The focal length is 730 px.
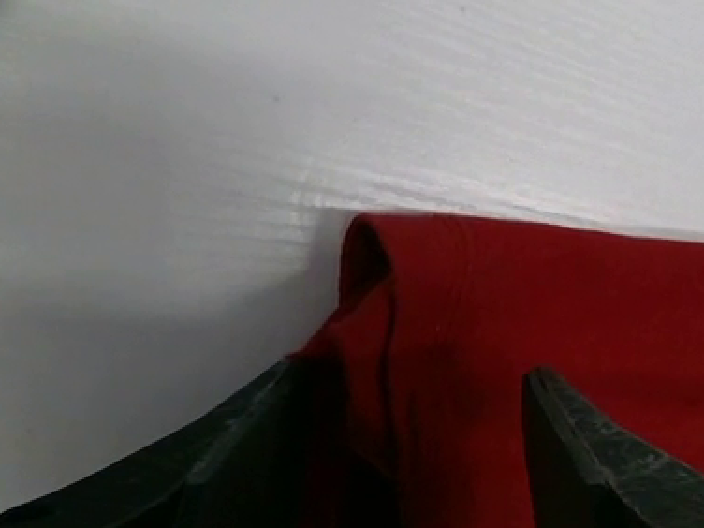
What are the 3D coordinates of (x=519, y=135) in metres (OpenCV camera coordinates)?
(0.039, -0.030, 0.169)

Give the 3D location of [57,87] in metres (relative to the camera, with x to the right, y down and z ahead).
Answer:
(-0.051, -0.030, 0.135)

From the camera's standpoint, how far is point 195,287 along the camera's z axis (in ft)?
0.48

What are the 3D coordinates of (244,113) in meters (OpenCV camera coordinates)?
(-0.020, -0.029, 0.146)

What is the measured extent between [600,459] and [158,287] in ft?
0.29

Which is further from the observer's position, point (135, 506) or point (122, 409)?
point (122, 409)

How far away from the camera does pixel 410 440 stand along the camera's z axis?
0.15m

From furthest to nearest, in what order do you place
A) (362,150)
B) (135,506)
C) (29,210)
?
1. (362,150)
2. (29,210)
3. (135,506)

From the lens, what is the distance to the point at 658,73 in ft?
0.59

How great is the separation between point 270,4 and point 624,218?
100mm

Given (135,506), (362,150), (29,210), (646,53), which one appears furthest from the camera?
(646,53)

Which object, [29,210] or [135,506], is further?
[29,210]

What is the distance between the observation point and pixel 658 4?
0.589 feet

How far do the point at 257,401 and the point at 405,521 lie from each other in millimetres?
54

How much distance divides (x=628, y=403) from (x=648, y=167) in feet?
0.20

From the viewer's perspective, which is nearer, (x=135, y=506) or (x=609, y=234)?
(x=135, y=506)

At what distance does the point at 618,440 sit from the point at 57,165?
105mm

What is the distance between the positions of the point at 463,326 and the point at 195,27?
0.260 ft

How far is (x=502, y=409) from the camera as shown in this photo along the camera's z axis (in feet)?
0.54

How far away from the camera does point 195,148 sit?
0.14m

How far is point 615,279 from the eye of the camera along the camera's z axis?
0.555ft

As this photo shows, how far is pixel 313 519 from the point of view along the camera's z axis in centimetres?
15.2

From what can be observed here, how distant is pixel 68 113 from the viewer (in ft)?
0.45
